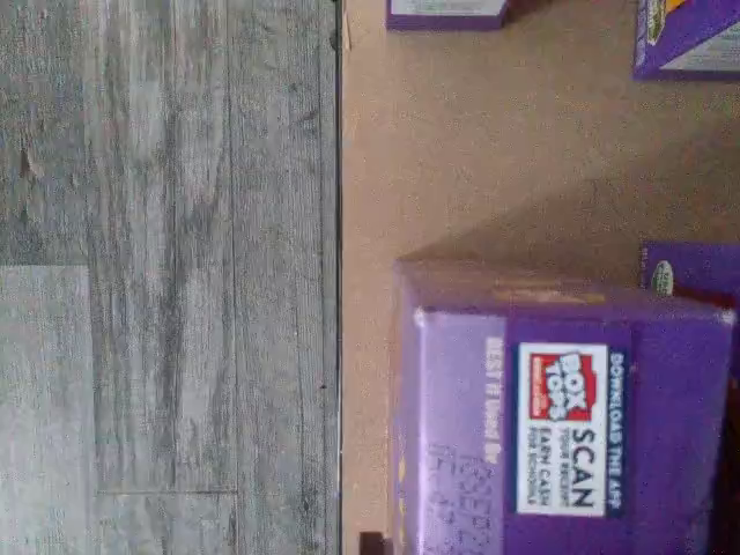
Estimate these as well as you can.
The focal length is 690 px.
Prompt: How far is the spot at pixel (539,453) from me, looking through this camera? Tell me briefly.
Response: The distance from the camera to the spot at pixel (539,453) is 0.102 m.

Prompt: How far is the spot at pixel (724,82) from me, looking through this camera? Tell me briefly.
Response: The distance from the camera to the spot at pixel (724,82) is 0.294 m.

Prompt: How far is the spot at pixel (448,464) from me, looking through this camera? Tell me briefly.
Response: The distance from the camera to the spot at pixel (448,464) is 0.103 m.

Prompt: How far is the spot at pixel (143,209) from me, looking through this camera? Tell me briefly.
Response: The distance from the camera to the spot at pixel (143,209) is 0.371 m.

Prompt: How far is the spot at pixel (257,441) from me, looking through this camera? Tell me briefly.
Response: The distance from the camera to the spot at pixel (257,441) is 0.381 m.

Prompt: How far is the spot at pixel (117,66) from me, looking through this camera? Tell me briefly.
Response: The distance from the camera to the spot at pixel (117,66) is 0.364 m.

